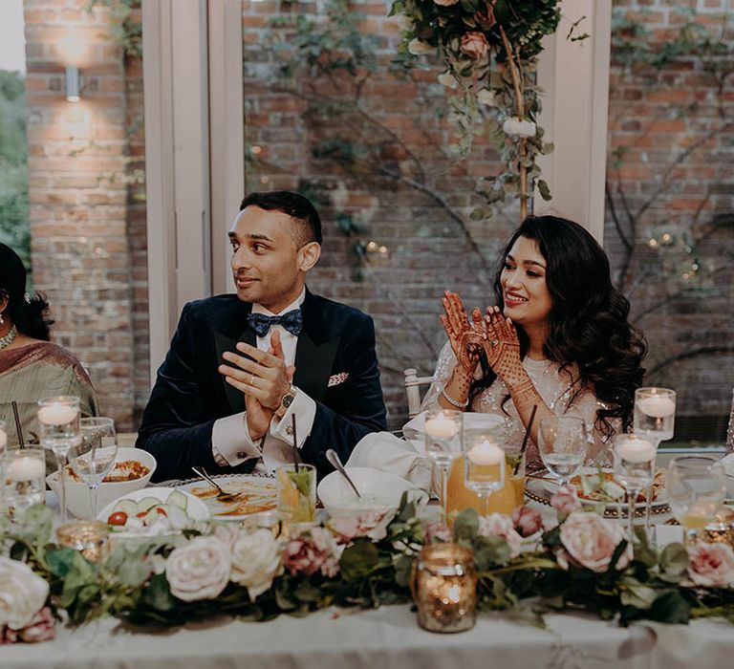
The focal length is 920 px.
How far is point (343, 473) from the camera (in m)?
1.627
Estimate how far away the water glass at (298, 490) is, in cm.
156.5
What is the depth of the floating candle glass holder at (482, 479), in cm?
142.1
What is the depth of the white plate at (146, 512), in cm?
159.5
